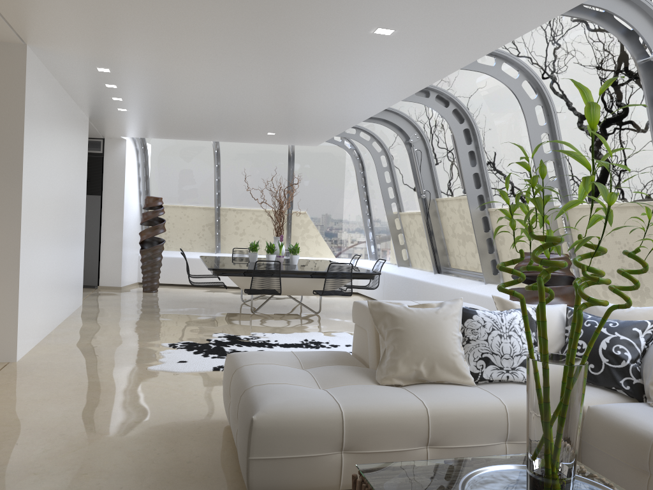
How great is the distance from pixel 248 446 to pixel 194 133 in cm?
784

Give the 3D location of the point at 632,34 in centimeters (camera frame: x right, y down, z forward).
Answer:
(237, -162, 437)

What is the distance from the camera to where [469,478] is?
85.3 inches

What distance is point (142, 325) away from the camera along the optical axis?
24.0 ft

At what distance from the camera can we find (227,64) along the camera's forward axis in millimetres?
5474

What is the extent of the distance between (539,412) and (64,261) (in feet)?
22.1

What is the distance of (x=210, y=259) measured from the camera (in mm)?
9388

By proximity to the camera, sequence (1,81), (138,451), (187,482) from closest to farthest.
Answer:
(187,482)
(138,451)
(1,81)

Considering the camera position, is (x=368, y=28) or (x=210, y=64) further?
(x=210, y=64)

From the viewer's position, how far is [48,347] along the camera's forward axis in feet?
19.2

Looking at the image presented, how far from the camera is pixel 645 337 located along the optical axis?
340 centimetres

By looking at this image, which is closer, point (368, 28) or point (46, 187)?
point (368, 28)

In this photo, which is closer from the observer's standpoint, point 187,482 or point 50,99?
point 187,482

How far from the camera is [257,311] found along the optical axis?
29.7ft

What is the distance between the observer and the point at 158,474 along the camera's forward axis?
3.03 m

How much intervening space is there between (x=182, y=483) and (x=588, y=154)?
4.78 meters

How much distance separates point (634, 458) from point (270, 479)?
178 cm

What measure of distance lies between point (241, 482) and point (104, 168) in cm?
920

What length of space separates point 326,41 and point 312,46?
0.19 m

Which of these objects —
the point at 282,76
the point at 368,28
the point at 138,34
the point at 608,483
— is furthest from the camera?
the point at 282,76

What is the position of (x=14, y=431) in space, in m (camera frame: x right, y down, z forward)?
(-1.95, 1.17, 3.54)

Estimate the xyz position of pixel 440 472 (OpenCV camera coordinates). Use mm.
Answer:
(450, 893, 2221)

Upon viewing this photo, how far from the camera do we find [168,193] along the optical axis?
1209 cm
